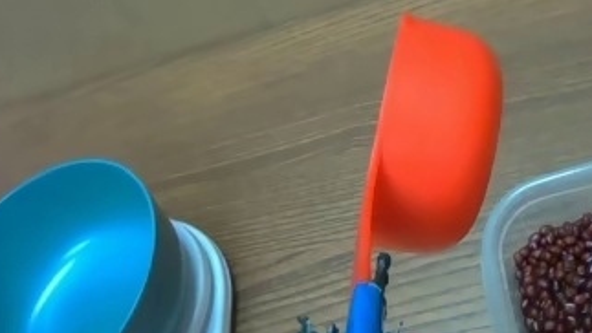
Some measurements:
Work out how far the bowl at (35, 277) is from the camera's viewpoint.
About 45.2 cm.
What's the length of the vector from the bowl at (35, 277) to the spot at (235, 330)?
Around 14.9 cm.
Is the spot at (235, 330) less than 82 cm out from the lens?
yes
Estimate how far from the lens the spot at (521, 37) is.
About 45.4 cm.
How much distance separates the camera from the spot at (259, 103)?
53.8 cm or so.
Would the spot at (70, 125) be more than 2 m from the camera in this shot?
no
